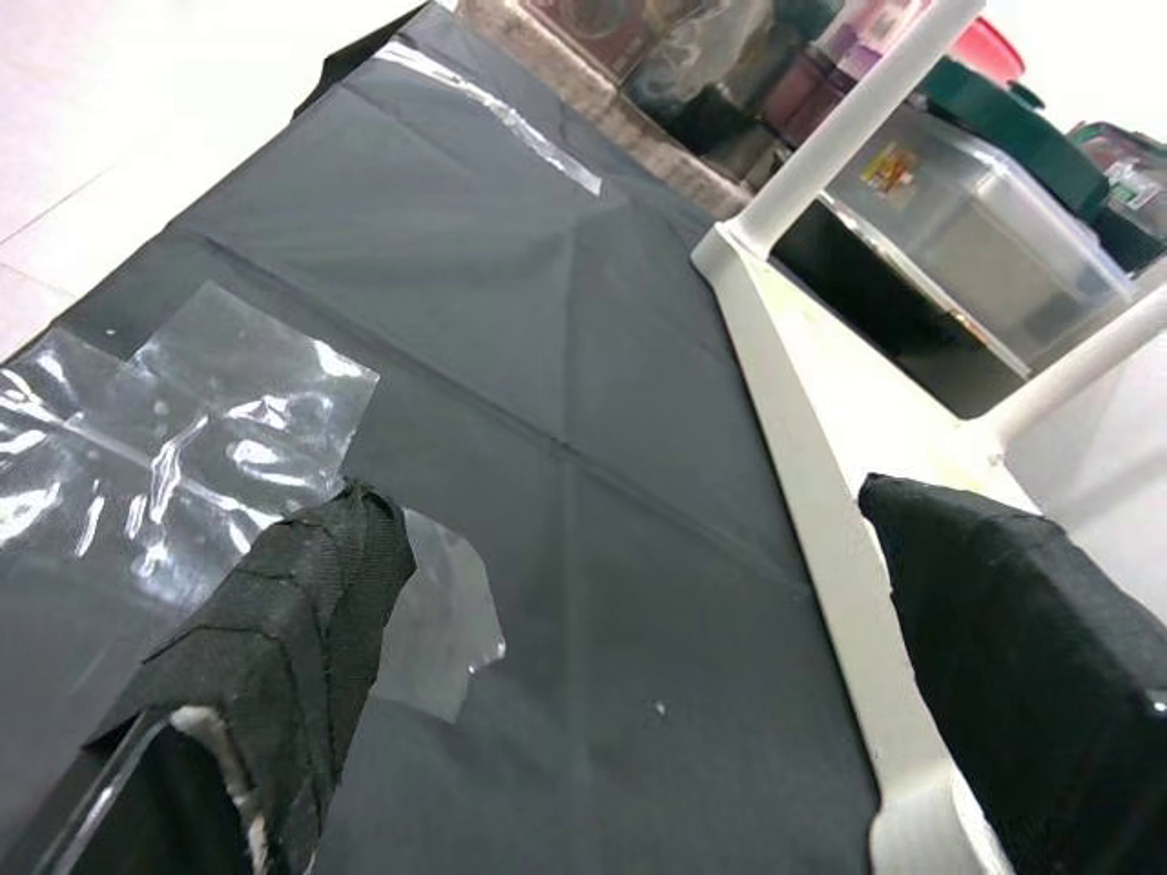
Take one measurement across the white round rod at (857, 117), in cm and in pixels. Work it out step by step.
Physical span ≈ 3.4 cm
Edges: (841, 102), (873, 132)
Span in pixels = √((873 - 841)² + (132 - 102)²) = 44 px
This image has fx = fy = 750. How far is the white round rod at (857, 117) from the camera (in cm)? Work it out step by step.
Distance from the camera = focal length · physical span / span in pixels = 750 · 3.4 / 44 = 58.0 cm
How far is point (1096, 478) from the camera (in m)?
0.828
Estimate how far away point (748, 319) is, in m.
0.511
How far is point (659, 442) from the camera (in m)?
0.331
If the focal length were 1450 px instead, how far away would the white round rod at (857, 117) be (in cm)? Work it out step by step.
Distance from the camera = focal length · physical span / span in pixels = 1450 · 3.4 / 44 = 112.0 cm
